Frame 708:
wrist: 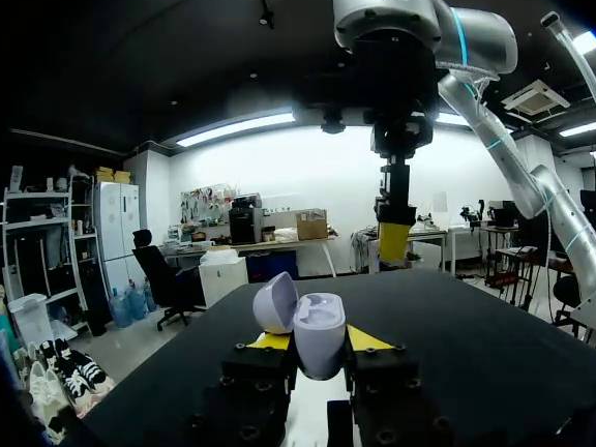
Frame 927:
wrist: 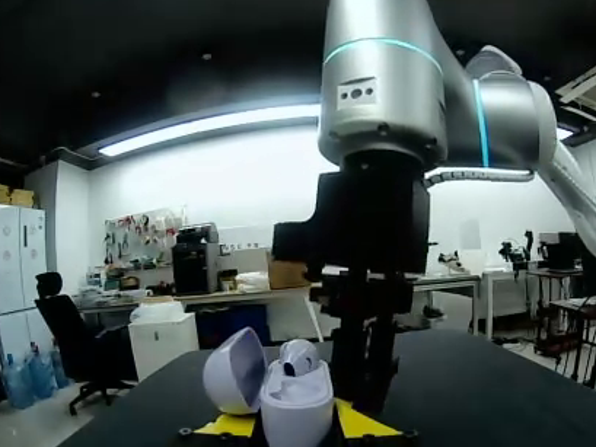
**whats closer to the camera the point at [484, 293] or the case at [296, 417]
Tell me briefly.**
The case at [296, 417], by the look of it.

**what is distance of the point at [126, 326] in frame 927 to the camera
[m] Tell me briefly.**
Estimated at 1.974 m.

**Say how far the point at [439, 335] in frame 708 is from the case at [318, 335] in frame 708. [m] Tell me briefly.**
About 0.290 m apart.

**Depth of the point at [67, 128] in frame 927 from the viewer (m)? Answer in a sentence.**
I'd estimate 3.006 m.

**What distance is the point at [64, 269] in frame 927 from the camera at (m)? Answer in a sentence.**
The camera is 2.776 m from the point at [64, 269] in frame 927.

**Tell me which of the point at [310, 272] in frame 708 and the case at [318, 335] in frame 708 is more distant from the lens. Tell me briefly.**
Probably the point at [310, 272] in frame 708.

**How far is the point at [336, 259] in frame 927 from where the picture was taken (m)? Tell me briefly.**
About 0.191 m.

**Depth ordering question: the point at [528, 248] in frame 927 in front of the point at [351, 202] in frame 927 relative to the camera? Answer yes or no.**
no

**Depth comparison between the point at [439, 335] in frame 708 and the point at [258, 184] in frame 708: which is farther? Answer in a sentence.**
The point at [258, 184] in frame 708 is the more distant one.

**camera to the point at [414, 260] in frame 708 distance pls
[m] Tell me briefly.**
Somewhere near 2.748 m.

